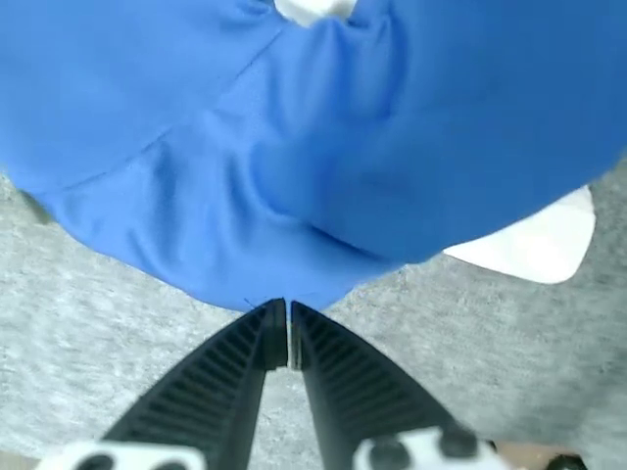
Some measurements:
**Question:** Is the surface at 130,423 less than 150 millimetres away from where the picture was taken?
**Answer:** Yes

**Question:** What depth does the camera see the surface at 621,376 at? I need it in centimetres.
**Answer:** 23.4

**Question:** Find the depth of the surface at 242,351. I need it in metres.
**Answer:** 0.106

